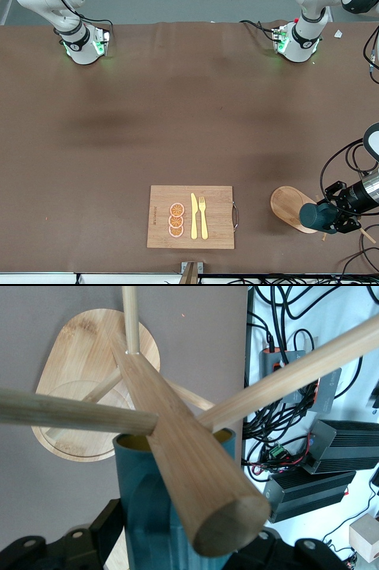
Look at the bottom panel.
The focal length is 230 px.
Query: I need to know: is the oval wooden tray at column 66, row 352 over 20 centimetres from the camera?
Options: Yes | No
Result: Yes
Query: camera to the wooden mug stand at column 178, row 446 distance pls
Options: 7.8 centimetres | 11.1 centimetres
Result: 7.8 centimetres
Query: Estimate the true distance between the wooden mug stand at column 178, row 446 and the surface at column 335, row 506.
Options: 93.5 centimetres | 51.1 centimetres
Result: 93.5 centimetres
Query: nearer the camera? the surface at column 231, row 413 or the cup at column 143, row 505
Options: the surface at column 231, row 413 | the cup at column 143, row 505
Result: the surface at column 231, row 413
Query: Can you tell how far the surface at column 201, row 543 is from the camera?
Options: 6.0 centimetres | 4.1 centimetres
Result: 6.0 centimetres
